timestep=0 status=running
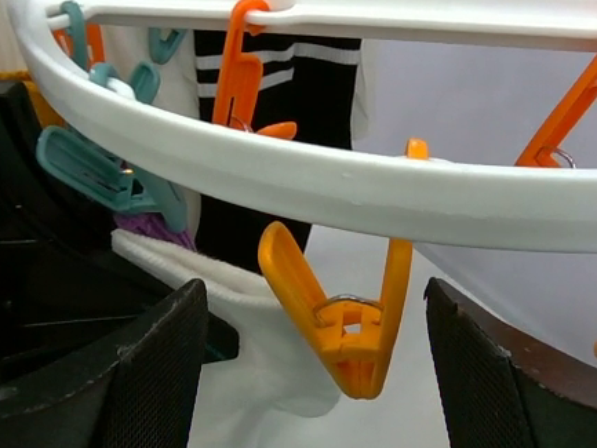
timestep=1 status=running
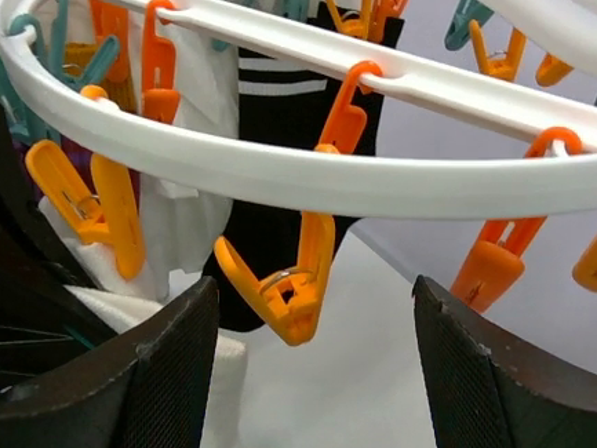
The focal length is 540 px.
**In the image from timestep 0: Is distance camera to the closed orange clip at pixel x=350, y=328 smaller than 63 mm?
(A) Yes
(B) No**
B

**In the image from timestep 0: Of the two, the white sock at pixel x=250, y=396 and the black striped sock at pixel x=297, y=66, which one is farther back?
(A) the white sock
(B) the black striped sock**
B

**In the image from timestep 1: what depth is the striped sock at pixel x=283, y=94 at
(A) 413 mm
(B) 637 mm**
A

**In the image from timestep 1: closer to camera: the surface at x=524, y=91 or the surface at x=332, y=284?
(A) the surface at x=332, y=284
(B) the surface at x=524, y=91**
B

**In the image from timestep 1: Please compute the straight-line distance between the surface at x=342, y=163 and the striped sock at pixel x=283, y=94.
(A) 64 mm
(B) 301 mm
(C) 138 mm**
B

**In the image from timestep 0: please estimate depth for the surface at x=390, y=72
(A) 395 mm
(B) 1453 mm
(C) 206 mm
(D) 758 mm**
D

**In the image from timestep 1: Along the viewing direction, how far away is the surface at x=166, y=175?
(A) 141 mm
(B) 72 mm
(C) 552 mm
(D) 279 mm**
A

